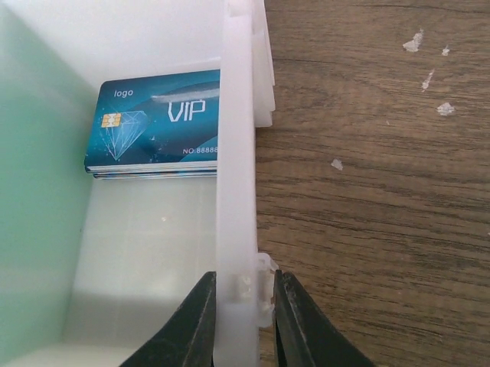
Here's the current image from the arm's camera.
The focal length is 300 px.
How far must I translate sideways so my jaws align with the blue credit card at (154, 120), in centimetres? Leave out the unit. Count right as positive.

-5

How far does the hand need to go straight ahead to be even with the blue credit card at (154, 120), in centimetres? Leave out the unit.

8

Say whether I should move up or down, in my camera's view, to point at the blue credit card at (154, 120).

up

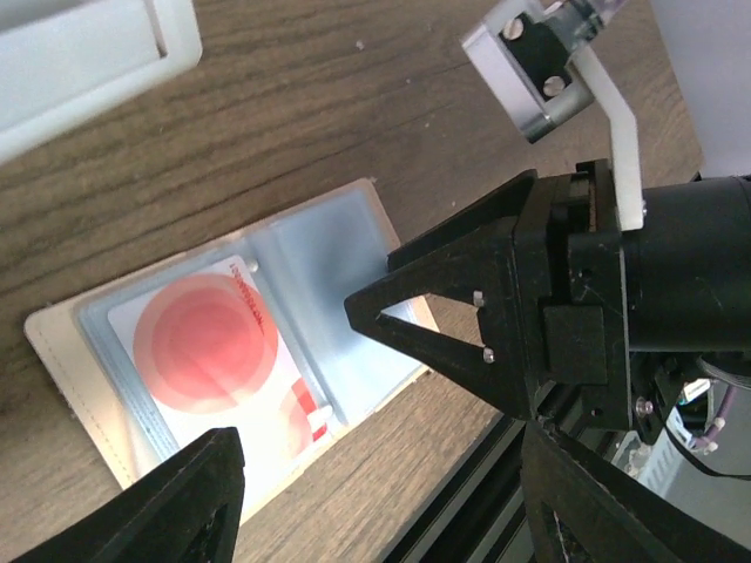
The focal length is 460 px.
How far must I translate sideways so my jaws align with the red circle at (204, 339), in centimetres? Leave out the unit. Positive means right.

-7

How far does the hand need to go straight ahead to be even with the red circle at (204, 339), in centimetres? Leave out the unit.

8

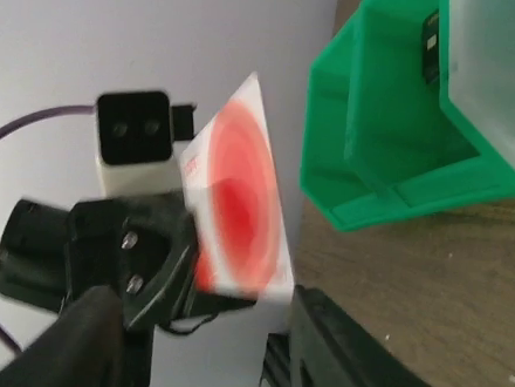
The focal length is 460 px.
How far does the hand need to go straight ahead to be even with the card at (231, 191), in centimetres? Leave out the unit.

5

